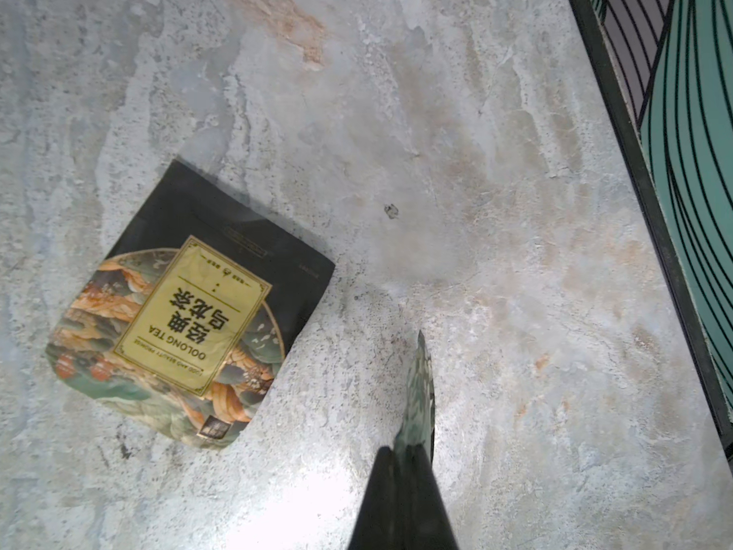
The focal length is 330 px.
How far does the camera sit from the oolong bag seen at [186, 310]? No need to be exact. The oolong bag seen at [186, 310] appears at a camera distance of 14 centimetres.
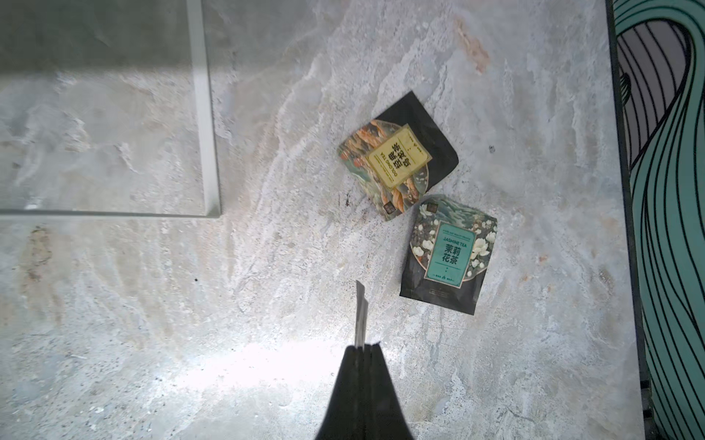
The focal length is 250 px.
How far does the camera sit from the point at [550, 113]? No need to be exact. The point at [550, 113] appears at a camera distance of 25 centimetres.
